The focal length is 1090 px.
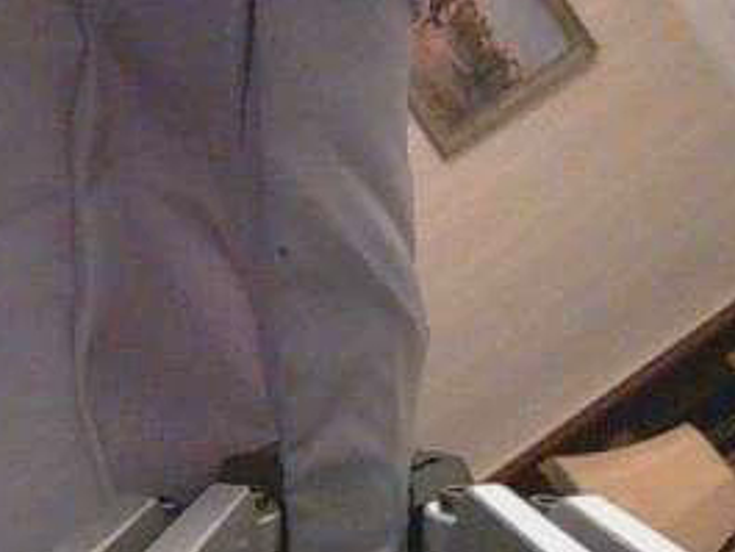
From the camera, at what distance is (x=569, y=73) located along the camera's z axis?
364.3 centimetres

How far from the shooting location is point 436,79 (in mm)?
3531

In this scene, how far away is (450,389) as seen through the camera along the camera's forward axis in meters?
3.759

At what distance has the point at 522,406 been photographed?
379.4cm

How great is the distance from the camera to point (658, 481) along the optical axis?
237.7 cm

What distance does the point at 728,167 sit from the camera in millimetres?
3750

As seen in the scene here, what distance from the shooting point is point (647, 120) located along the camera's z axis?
3699 mm

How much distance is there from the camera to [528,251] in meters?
3.720

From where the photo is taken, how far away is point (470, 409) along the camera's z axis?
3776 millimetres
